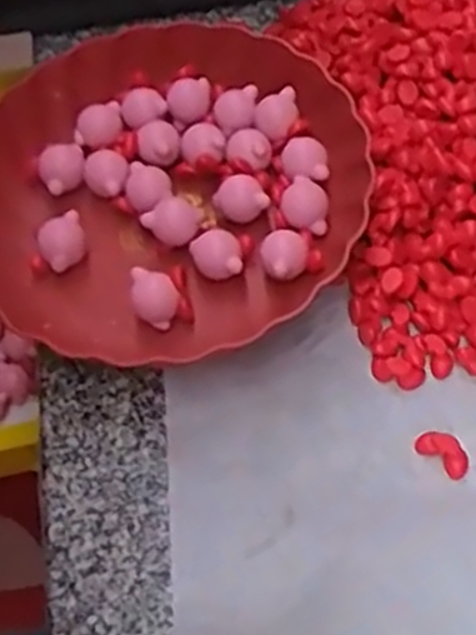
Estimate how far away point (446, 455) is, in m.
0.455
